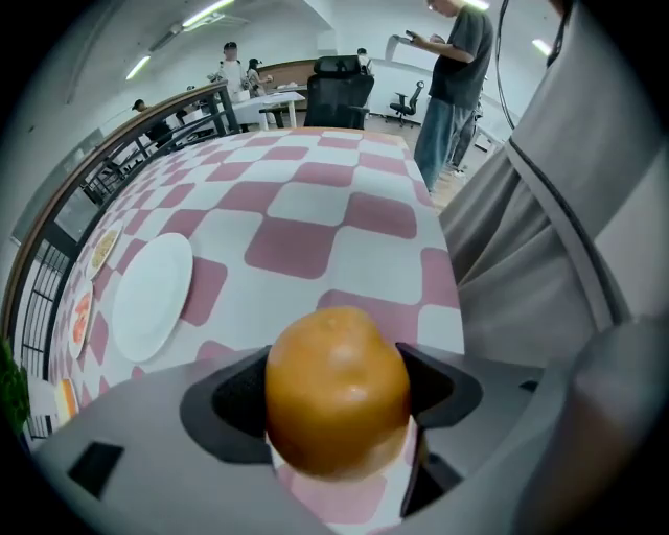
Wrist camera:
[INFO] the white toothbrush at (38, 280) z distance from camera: Not in the image
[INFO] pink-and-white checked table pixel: (314, 225)
